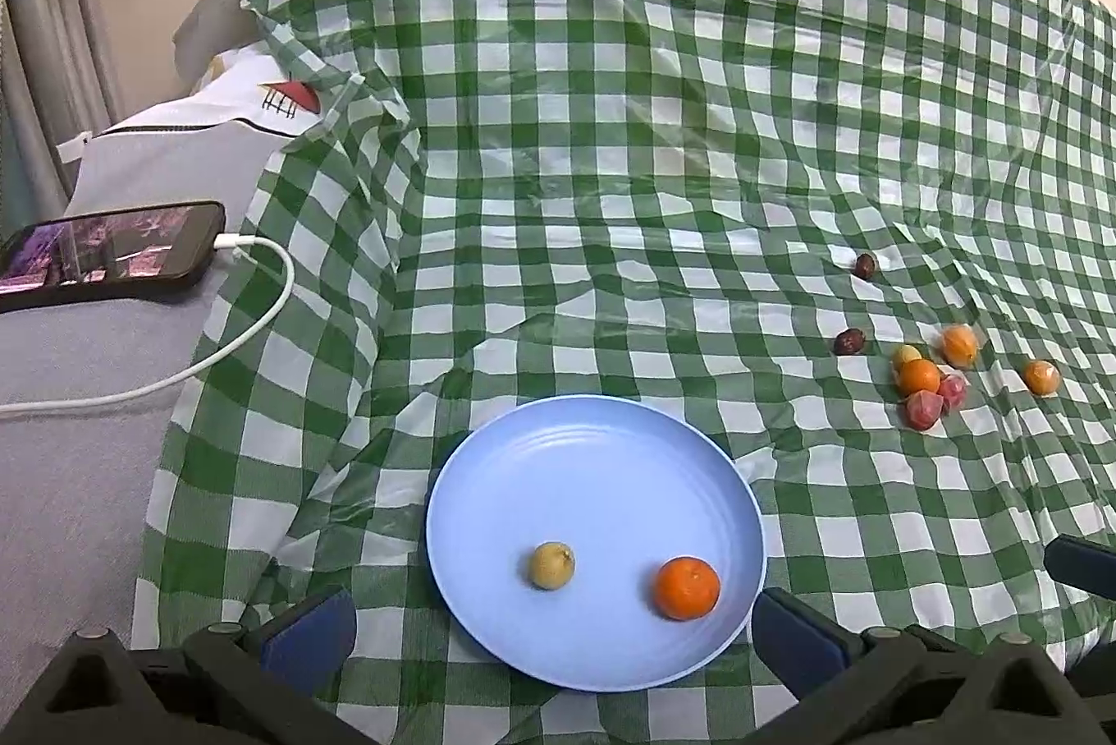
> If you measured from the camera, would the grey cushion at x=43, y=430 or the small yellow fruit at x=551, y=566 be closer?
the grey cushion
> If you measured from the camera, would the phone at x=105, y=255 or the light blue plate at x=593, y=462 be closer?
the phone
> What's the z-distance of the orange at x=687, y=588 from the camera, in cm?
32.2 centimeters
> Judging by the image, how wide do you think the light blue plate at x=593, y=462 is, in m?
0.196 meters
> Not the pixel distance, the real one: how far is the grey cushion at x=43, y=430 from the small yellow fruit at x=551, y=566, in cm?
26.9 centimeters
